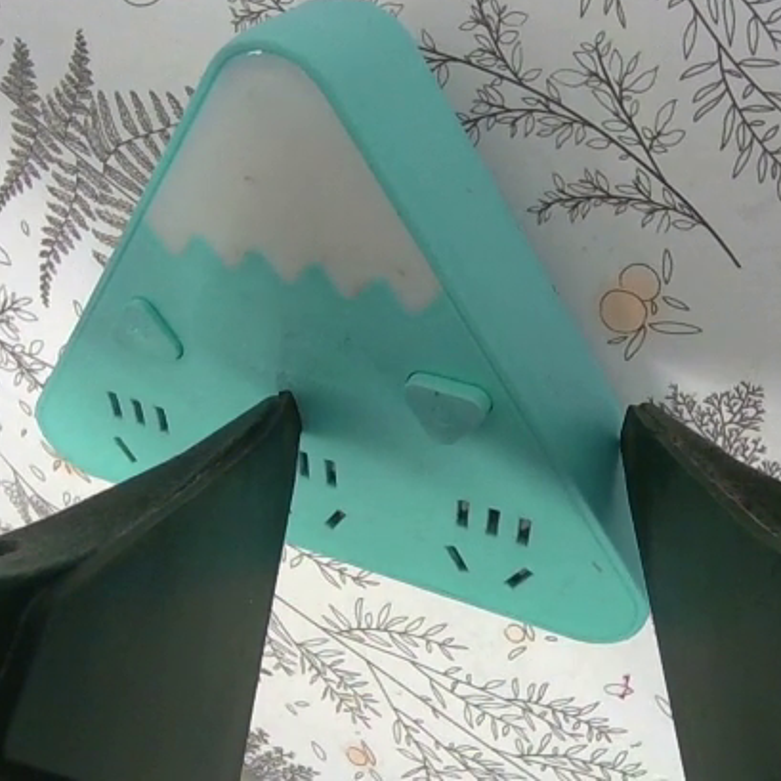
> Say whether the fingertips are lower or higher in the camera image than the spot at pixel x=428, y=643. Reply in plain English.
The fingertips are higher in the camera image.
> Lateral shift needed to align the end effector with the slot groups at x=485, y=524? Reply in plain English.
From here, 5 mm to the right.
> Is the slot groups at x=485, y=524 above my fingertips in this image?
No.
